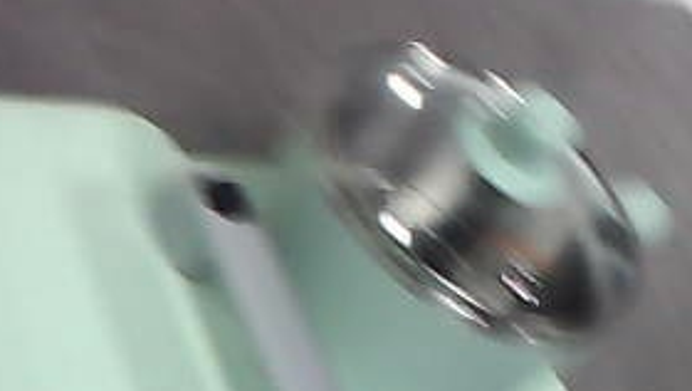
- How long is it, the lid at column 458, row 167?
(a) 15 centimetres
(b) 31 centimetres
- a
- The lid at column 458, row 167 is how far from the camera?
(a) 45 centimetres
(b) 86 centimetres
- a
